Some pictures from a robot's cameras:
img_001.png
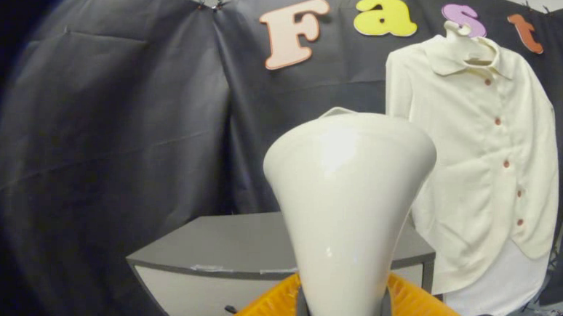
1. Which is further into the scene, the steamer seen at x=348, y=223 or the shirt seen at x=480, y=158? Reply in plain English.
Comparing the shirt seen at x=480, y=158 and the steamer seen at x=348, y=223, the more distant object is the shirt.
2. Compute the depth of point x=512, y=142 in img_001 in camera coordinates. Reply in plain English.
Looking through the camera, point x=512, y=142 in img_001 is about 30.4 cm away.
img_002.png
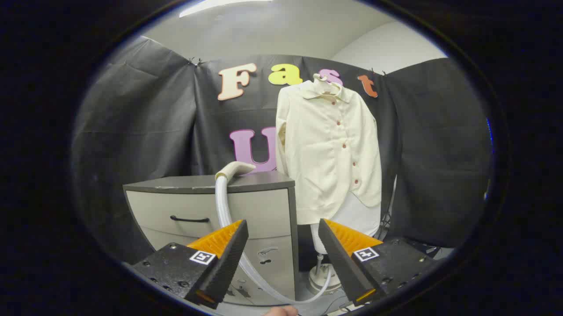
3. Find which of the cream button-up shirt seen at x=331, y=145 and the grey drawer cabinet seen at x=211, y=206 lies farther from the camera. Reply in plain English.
Of the cream button-up shirt seen at x=331, y=145 and the grey drawer cabinet seen at x=211, y=206, the one with the larger depth is the cream button-up shirt.
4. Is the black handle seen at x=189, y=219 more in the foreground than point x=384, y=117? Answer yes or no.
Yes.
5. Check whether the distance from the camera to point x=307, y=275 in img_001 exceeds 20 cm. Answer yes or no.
No.
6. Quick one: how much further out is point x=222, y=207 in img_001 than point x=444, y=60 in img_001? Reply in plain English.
Measured from the camera, point x=222, y=207 in img_001 sits behind point x=444, y=60 in img_001 by 39.3 cm.
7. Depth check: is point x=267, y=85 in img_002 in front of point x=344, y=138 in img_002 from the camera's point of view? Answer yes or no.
No.
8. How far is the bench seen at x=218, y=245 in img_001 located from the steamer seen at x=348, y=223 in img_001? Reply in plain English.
Between the bench seen at x=218, y=245 in img_001 and the steamer seen at x=348, y=223 in img_001, the distance is 36.2 cm.
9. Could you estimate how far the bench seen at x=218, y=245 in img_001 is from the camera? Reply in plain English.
The image puts the bench seen at x=218, y=245 in img_001 at a depth of 39.4 cm.
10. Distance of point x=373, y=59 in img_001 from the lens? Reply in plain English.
The z-distance from the camera to point x=373, y=59 in img_001 is 68.0 cm.
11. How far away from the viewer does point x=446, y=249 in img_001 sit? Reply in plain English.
The image puts point x=446, y=249 in img_001 at a depth of 33.3 cm.
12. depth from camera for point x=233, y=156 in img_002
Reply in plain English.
Measured from the camera, point x=233, y=156 in img_002 is 79.7 cm away.
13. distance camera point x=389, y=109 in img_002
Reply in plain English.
The distance from the camera to point x=389, y=109 in img_002 is 87.4 cm.
